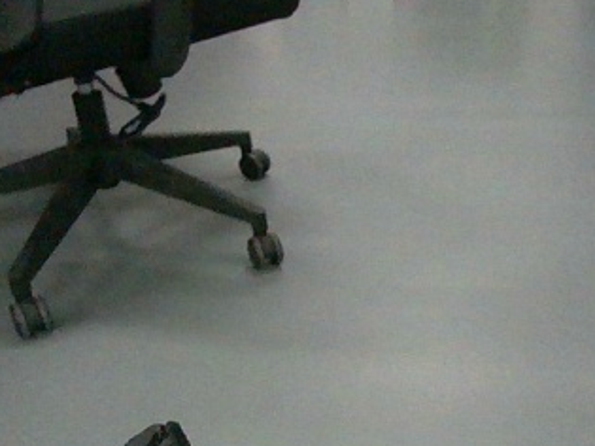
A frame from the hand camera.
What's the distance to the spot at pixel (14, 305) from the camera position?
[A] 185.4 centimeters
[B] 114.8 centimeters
B
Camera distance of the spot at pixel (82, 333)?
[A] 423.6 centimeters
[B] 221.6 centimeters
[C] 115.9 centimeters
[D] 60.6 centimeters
C
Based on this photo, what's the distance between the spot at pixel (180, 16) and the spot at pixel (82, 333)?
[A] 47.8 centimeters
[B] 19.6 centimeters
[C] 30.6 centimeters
A
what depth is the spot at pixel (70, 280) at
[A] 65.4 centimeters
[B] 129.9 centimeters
B
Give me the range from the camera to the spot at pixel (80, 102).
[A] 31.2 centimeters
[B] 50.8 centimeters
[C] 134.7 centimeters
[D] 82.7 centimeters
C
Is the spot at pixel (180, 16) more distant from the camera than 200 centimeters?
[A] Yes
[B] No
B
